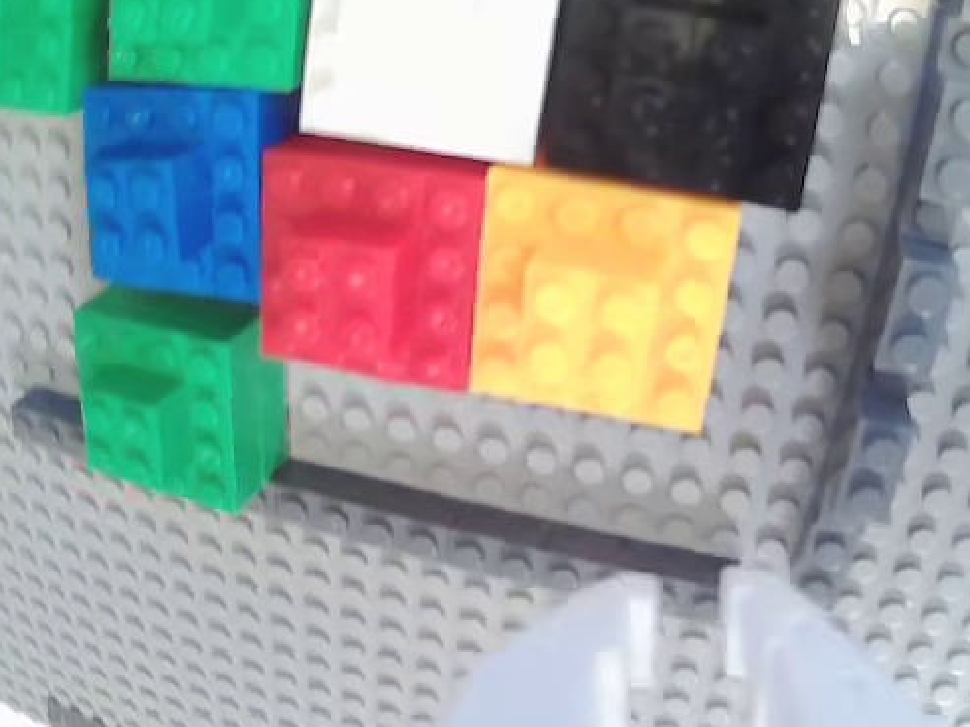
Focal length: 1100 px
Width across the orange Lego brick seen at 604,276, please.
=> 3.2 centimeters.
